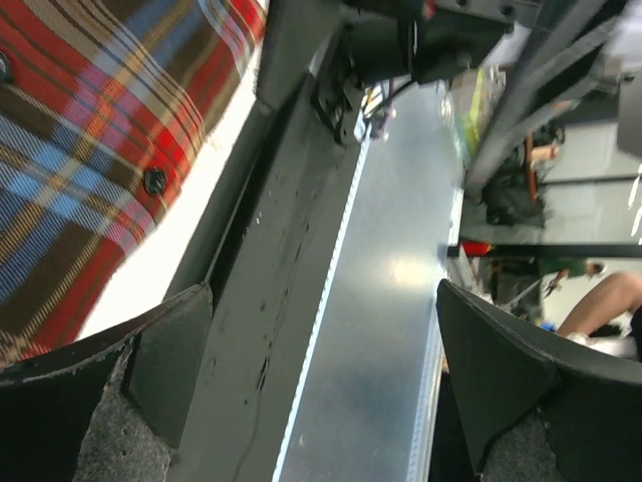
point column 412, row 257 behind point column 119, row 94 (depth) ... 442 millimeters
point column 456, row 67 behind point column 120, row 365 (depth) ... 262 millimeters
point column 174, row 252 behind point column 540, row 105 (depth) ... 85 millimeters
camera depth of point column 117, row 307 ... 200 millimeters
